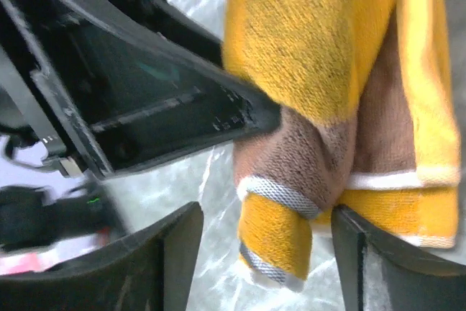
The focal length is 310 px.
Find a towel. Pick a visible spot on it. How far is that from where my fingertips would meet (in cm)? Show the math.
Where the fingertips would meet: at (266, 210), depth ≈ 14.9 cm
Towel: at (346, 57), depth ≈ 11.3 cm
Ahead = object depth − fingertip depth = 11.3 − 14.9 = -3.6 cm
Right of the fingertips ≈ 3.0 cm
Down from the fingertips ≈ -6.0 cm
Total distance = √(ahead² + right² + down²) = √((-3.6)² + 3.0² + (-6.0)²) = 7.6 cm
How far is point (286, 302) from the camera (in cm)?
20.3
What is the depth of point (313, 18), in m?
0.110
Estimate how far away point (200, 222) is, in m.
0.144
